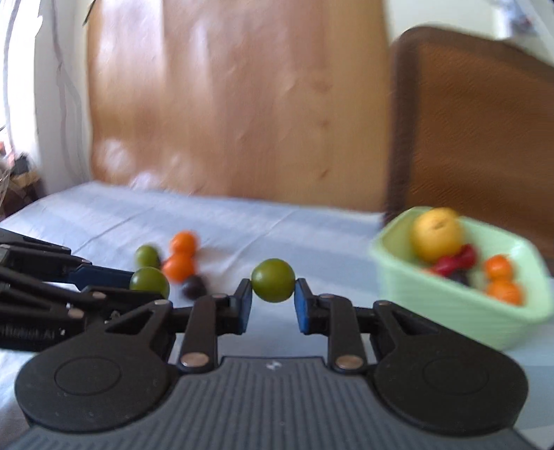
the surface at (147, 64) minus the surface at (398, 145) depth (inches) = 4.3
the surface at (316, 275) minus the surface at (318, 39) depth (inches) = -2.4
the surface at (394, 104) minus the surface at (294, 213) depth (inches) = -4.4
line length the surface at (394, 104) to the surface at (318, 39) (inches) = 5.9
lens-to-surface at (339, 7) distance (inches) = 11.0
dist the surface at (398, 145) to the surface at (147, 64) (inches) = 20.6
